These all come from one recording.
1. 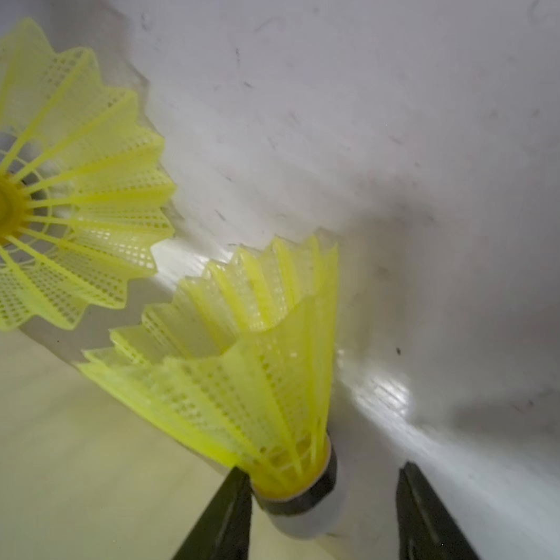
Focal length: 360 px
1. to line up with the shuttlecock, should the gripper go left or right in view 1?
left
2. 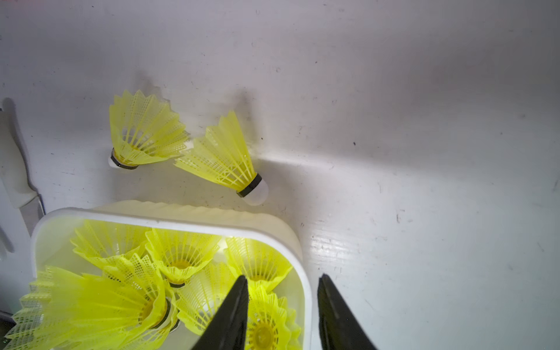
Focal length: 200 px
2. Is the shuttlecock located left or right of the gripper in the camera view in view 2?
left
